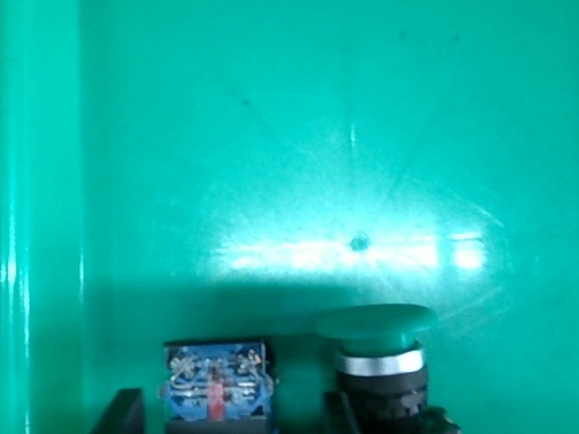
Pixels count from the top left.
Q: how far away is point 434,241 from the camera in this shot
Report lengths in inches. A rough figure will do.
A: roughly 8 inches
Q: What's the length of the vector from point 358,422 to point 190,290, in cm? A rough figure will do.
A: roughly 8 centimetres
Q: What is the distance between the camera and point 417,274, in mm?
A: roughly 194 millimetres
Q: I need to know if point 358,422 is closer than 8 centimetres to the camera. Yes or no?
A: no
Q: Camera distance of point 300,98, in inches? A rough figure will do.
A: roughly 8 inches
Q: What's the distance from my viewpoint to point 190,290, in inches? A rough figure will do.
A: roughly 8 inches
